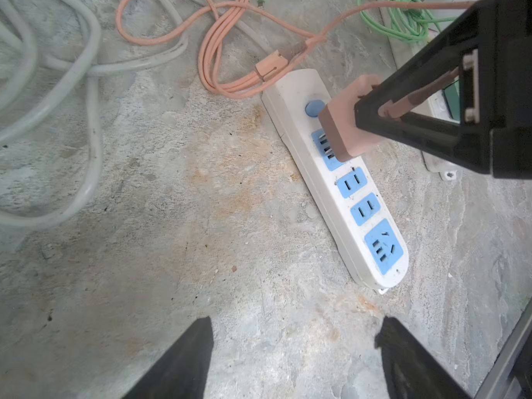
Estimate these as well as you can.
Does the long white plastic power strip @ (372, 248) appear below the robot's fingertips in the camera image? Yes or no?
No.
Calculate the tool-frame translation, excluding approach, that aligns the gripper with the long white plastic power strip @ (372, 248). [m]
0.06 metres right and 0.05 metres down.
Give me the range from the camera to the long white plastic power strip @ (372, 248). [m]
Around 0.21 metres.
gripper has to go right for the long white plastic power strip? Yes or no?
Yes.
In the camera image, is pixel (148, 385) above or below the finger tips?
Below.
